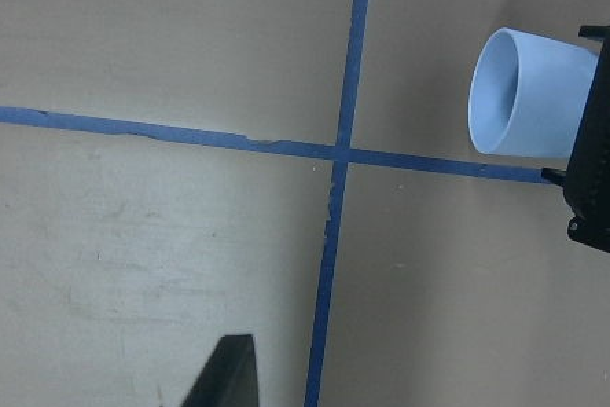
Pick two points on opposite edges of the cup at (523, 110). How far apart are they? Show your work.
True size ≈ 7.2 cm
Opposite edges: (512, 156), (542, 38)
Apparent size = √((542 − 512)² + (156 − 38)²) = 122 px
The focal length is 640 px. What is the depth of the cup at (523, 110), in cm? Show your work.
Depth = focal length × true size ÷ apparent size = 640 × 7.2 ÷ 122 = 37.8 cm
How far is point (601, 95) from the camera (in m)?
0.289
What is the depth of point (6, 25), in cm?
39.1
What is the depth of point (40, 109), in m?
0.402
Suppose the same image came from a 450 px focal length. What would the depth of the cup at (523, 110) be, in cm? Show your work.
Depth = focal length × true size ÷ apparent size = 450 × 7.2 ÷ 122 = 26.6 cm
